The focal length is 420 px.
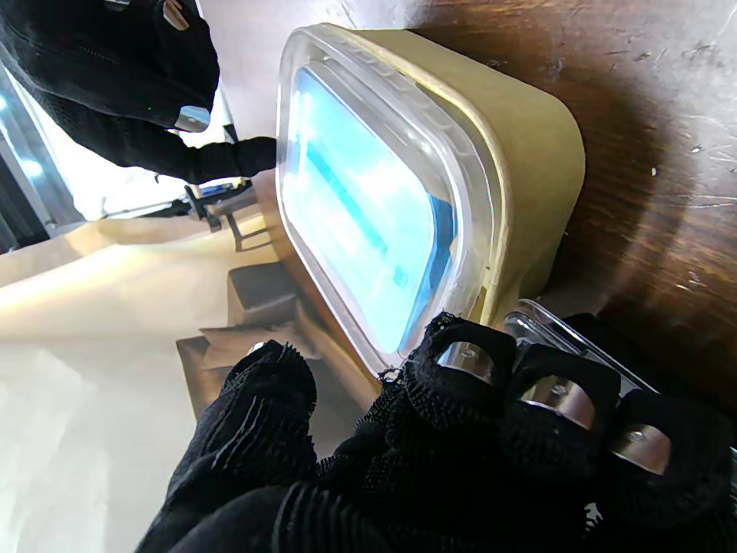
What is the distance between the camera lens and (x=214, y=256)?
2.736 ft

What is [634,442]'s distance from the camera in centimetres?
8.3

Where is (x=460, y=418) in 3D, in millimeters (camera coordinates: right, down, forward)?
(21, 32, 93)

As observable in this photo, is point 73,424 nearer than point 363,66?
No

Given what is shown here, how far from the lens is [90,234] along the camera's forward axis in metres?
0.860

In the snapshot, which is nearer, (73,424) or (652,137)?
(652,137)

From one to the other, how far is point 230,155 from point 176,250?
65.0 cm

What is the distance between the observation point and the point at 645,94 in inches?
4.63

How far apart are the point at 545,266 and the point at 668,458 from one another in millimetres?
101

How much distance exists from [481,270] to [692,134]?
7.3 cm

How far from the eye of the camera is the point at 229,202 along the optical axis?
2.986 feet

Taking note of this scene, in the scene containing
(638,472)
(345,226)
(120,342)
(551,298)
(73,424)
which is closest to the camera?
(638,472)

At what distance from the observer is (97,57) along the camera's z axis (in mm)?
178

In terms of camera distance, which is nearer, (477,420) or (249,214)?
(477,420)

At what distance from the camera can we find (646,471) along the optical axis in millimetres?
79

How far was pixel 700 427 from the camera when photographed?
82 mm

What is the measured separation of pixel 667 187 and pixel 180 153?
23.5 cm

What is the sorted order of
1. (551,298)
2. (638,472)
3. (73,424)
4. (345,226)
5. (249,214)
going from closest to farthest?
(638,472), (551,298), (345,226), (73,424), (249,214)

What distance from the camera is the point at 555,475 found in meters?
0.083

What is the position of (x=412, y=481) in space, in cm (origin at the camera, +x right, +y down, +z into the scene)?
(1.0, 4.4, 8.9)

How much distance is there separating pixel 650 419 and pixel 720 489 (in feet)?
0.054

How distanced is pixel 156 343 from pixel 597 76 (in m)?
0.684

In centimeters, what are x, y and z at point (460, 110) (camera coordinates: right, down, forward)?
(3.2, -5.6, 14.4)
